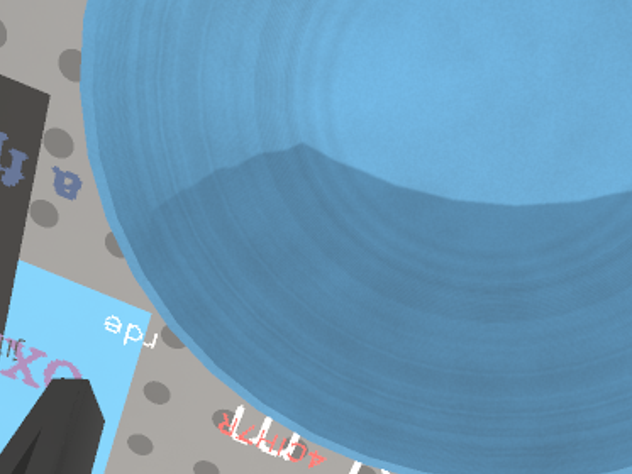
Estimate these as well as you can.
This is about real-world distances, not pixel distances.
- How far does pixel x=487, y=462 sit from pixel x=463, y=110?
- 3.7 in
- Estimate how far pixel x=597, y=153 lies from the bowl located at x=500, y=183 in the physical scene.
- 1.0 in
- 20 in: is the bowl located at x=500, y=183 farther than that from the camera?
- no
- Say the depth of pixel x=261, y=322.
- 9.1 in
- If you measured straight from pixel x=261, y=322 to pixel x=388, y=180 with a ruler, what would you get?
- 2.1 in
